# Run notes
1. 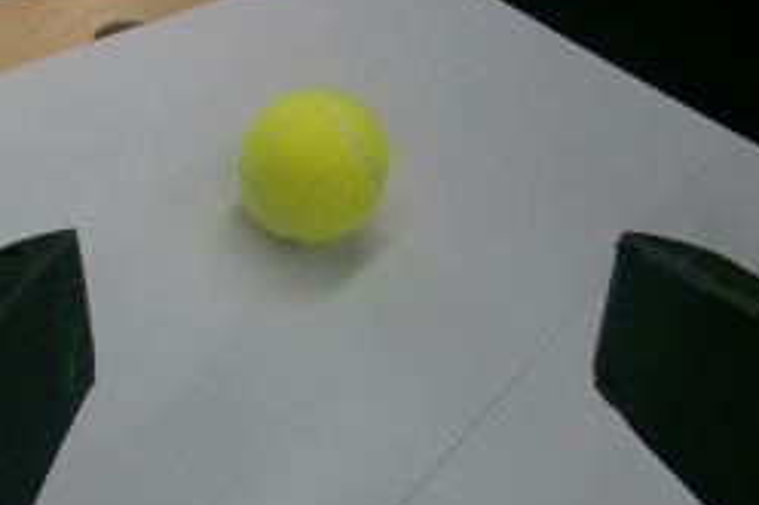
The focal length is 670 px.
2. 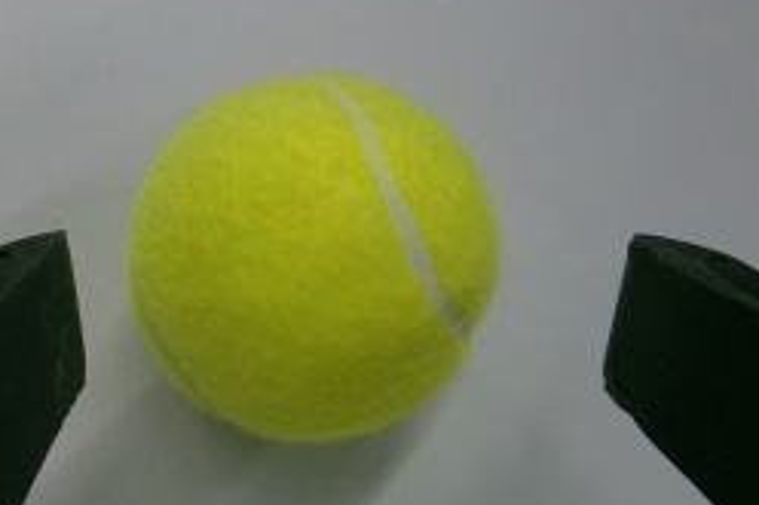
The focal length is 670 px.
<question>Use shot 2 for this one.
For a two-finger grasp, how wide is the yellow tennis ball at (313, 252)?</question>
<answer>6 cm</answer>
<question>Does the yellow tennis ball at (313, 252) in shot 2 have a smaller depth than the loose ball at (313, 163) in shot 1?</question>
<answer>yep</answer>
